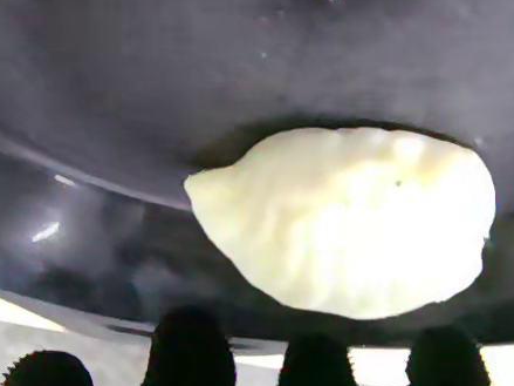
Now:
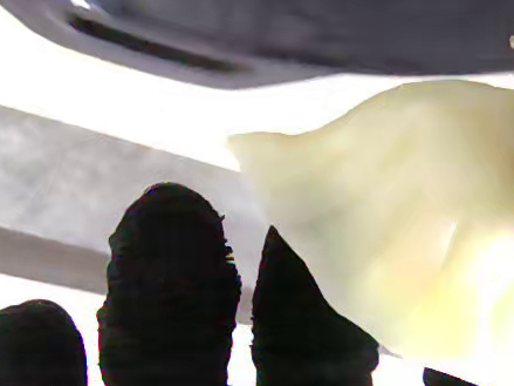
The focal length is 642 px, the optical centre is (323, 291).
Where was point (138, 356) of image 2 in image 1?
moved
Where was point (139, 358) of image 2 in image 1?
moved
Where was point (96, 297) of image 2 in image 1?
out of view
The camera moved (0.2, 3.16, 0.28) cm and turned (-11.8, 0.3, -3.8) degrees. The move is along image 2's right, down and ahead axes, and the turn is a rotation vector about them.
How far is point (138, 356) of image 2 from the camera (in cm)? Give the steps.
Match in image 1: it moved, so can't triangulate
Depth by eye ≈ 10.4 cm
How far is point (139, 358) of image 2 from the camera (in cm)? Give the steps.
Match in image 1: it moved, so can't triangulate
Depth by eye ≈ 10.4 cm
